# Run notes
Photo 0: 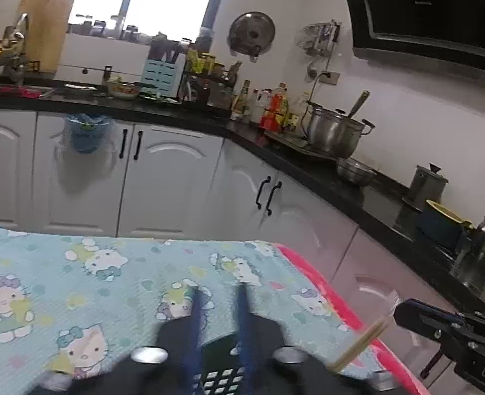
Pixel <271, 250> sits 74.0 centimetres from the camera.
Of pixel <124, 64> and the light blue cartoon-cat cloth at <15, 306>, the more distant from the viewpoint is pixel <124, 64>.
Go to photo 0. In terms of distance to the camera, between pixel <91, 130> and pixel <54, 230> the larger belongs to pixel <54, 230>.
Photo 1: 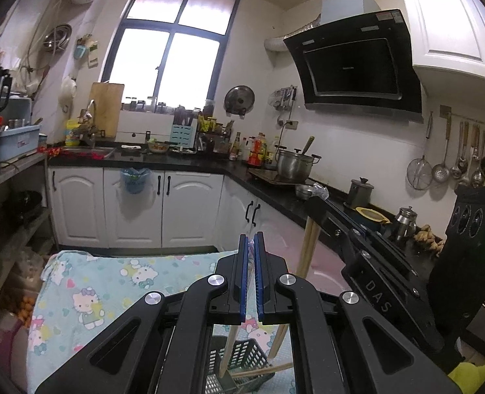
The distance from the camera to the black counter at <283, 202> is 86.0 centimetres.
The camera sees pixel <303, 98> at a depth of 148.1 centimetres.
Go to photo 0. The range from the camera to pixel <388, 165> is 125.8 centimetres.
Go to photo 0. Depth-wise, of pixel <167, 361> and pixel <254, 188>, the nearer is pixel <167, 361>.
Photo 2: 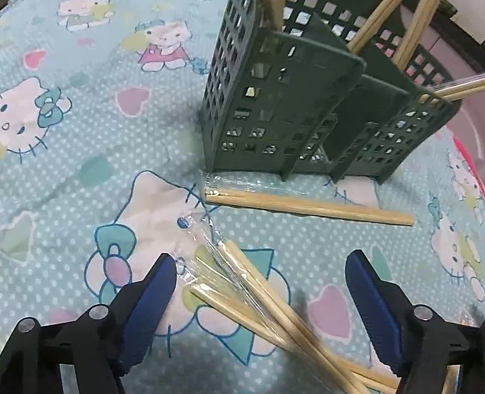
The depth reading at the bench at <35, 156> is 14.5 centimetres.
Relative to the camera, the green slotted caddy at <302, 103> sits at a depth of 14.3 centimetres.
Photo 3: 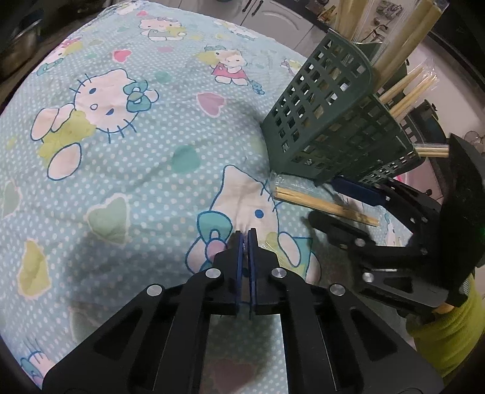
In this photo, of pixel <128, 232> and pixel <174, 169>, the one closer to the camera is pixel <128, 232>.
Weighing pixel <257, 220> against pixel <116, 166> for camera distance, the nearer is pixel <116, 166>.
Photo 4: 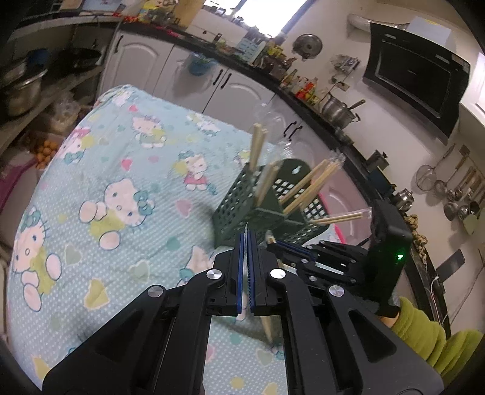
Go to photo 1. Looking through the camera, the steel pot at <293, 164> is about 112.9 centimetres away.
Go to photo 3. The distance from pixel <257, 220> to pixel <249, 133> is 8.2 centimetres.
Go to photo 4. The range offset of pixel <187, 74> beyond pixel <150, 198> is 75.1 centimetres.
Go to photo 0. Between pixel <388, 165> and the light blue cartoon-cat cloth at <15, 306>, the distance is 137.8 centimetres.
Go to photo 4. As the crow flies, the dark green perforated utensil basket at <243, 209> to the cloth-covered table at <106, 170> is 23.7 centimetres.
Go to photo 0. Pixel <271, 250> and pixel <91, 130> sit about 77.4 centimetres from each other.
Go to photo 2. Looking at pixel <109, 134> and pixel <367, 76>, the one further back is pixel <109, 134>.
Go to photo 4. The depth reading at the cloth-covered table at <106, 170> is 25.2 centimetres.
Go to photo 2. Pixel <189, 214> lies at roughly 16.2 centimetres from the camera.
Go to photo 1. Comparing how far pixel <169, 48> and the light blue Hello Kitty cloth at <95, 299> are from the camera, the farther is pixel <169, 48>.
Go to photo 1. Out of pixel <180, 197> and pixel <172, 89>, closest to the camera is pixel <180, 197>.
